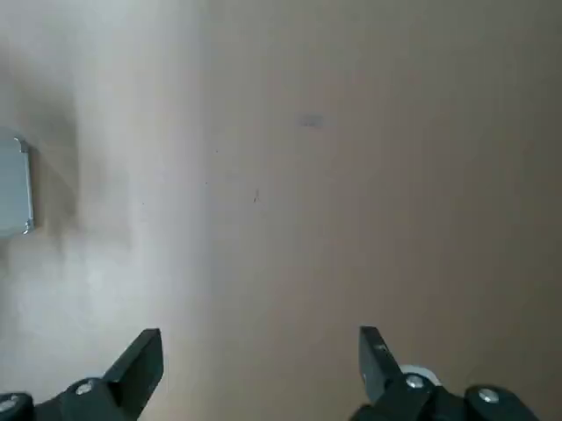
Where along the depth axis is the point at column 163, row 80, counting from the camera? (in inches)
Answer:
21.8
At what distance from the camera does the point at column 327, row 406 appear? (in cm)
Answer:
60.2
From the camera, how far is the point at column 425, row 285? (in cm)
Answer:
56.5
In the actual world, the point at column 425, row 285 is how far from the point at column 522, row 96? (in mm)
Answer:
333
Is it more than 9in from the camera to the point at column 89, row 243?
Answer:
Yes
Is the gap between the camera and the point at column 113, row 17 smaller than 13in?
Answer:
No
